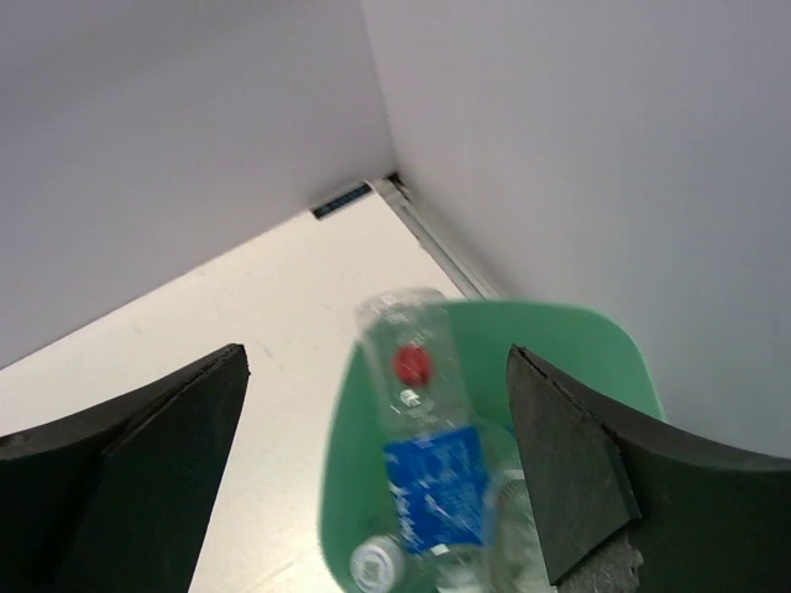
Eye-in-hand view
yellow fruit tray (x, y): no yellow fruit tray in view
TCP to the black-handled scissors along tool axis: not in view
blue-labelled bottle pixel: column 430, row 476
